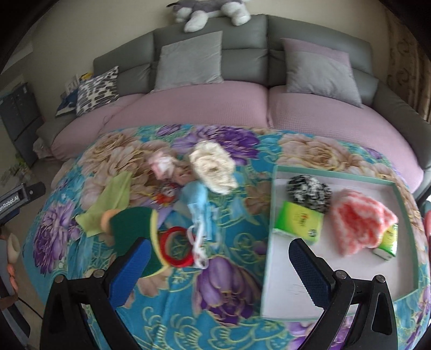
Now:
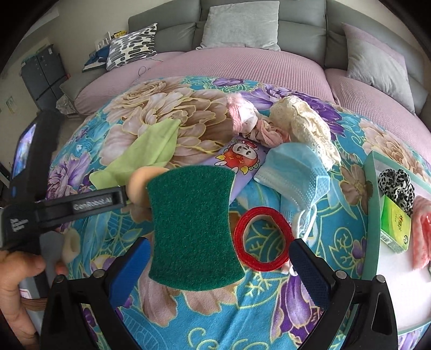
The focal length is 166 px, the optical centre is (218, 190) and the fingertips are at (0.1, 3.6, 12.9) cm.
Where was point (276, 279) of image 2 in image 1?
[193, 272]
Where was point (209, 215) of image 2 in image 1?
[141, 236]
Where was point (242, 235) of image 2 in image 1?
[165, 245]
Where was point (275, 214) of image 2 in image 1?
[184, 230]
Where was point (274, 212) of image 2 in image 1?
[183, 229]
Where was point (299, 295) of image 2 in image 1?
[210, 282]
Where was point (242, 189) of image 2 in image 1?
[166, 216]
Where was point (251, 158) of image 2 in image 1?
[170, 196]
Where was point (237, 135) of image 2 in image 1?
[164, 181]
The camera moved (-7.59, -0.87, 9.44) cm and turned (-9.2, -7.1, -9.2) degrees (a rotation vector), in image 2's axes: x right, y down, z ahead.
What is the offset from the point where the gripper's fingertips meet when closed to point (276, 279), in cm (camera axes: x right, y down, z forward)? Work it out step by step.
Same point in image 1: (193, 272)
Lens distortion: too large to triangulate
Depth ≈ 12.8 cm
Right of the camera ≈ 5.2 cm
Down from the camera ≈ 8.0 cm
From the fingertips = (right, down, depth) − fingertips = (5.2, 8.0, 12.8) − (0.1, 3.6, 12.9) = (5.1, 4.4, -0.1) cm
Between the fingers? no
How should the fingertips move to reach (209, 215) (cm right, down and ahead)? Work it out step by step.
Same point in image 1: (141, 236)
Lens distortion: too large to triangulate
Depth ≈ 12.2 cm
Right of the camera = (x − centre x) × depth / focal length = (209 − 218) × 12.2 / 166 = -0.7 cm
Down from the camera = (y − centre y) × depth / focal length = (215 − 190) × 12.2 / 166 = 1.8 cm
From the fingertips = (right, down, depth) − fingertips = (-0.7, 1.8, 12.2) − (0.1, 3.6, 12.9) = (-0.8, -1.8, -0.7) cm
Between the fingers? no
